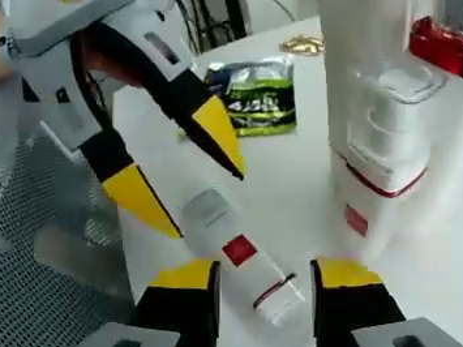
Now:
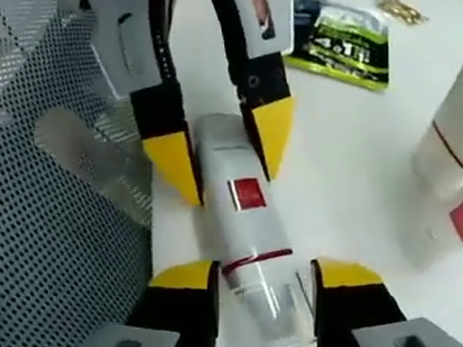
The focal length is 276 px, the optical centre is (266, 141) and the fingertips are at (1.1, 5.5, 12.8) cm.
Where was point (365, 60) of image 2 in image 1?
[275, 108]
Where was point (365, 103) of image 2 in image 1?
[283, 146]
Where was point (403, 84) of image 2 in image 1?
[313, 115]
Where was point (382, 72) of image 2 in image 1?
[291, 112]
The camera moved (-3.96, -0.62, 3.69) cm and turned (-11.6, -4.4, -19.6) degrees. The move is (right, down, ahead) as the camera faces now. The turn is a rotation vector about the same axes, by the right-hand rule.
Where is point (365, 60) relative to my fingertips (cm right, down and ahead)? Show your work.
In image 1: (275, 108)
Lens distortion: too large to triangulate
Estimated depth ≈ 22.9 cm
Right of the camera ≈ 9.0 cm
Down from the camera ≈ -7.2 cm
From the fingertips = (right, down, depth) − fingertips = (9.0, -7.2, 22.9) − (1.1, 5.5, 12.8) = (7.9, -12.7, 10.1) cm
Would closing now pinch that exact spot? no
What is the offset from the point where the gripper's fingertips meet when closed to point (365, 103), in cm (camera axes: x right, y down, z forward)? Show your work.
In image 1: (283, 146)
Lens distortion: too large to triangulate
Estimated depth ≈ 19.7 cm
Right of the camera ≈ 7.5 cm
Down from the camera ≈ -2.8 cm
From the fingertips = (right, down, depth) − fingertips = (7.5, -2.8, 19.7) − (1.1, 5.5, 12.8) = (6.4, -8.3, 6.9) cm
Would closing now pinch that exact spot? no
